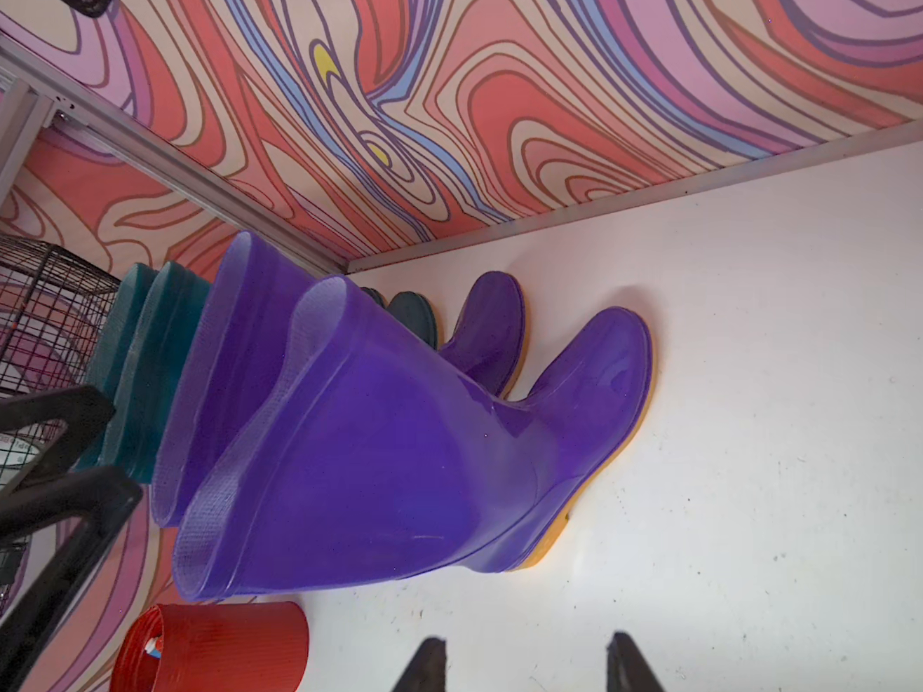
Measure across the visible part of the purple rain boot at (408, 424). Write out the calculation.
Real size: about 15.7 cm
Endpoints: (399, 324), (423, 571)
Size in the image = sqrt((423 - 399)^2 + (571 - 324)^2) = 248 px
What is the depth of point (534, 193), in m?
0.55
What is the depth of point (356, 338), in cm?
22.5
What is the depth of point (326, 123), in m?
0.52
